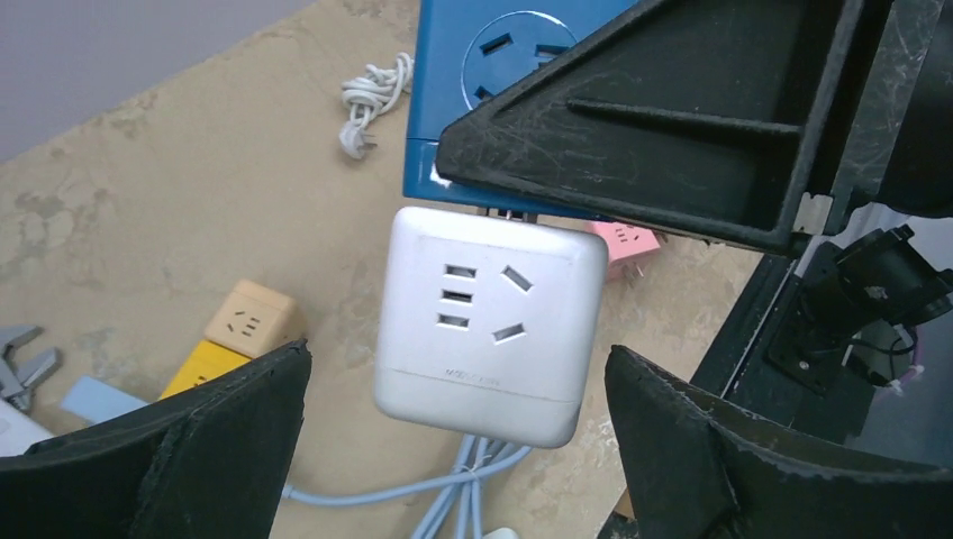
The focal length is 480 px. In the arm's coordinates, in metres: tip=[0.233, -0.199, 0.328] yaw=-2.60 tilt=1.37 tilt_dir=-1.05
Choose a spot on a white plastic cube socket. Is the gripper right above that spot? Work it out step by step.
White plastic cube socket: pixel (495, 280)
Going straight down, the gripper lands at: (458, 352)
Gap right in the picture ≈ 0.008 m
Gap up in the picture ≈ 0.006 m
Picture right, in the arm's axes = (cos(yaw), sin(yaw)) = (cos(-2.60), sin(-2.60)) = (-0.857, -0.516)
Picture up, in the arm's axes = (-sin(yaw), cos(yaw)) = (0.516, -0.857)
Move = gap right · picture right + gap up · picture up = 0.008 · (-0.857, -0.516) + 0.006 · (0.516, -0.857) = (-0.004, -0.009) m
New position = tip + move = (0.233, -0.199) + (-0.004, -0.009) = (0.229, -0.208) m
Length of the move = √((-0.004)² + (-0.009)²) = 0.010 m
Lined up (within 0.02 m)? 0.010 < 0.02, so yes
